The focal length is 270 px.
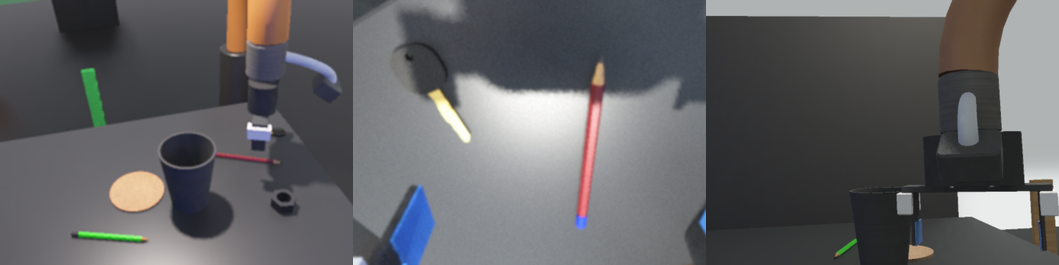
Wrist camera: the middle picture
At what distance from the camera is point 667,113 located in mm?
142

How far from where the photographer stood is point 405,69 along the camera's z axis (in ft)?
0.441

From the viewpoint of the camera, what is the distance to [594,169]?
0.548ft

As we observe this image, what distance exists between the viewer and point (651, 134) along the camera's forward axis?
150 mm

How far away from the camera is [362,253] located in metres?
1.797

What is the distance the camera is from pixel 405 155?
17.0 centimetres

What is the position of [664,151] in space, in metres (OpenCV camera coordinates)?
(0.082, 0.011, 0.157)

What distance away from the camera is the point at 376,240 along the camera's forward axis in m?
1.712

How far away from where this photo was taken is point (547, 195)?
0.183 meters

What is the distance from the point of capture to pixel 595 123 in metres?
0.141

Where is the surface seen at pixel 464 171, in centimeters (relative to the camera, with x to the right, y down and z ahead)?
(-4.0, 2.4, 17.4)
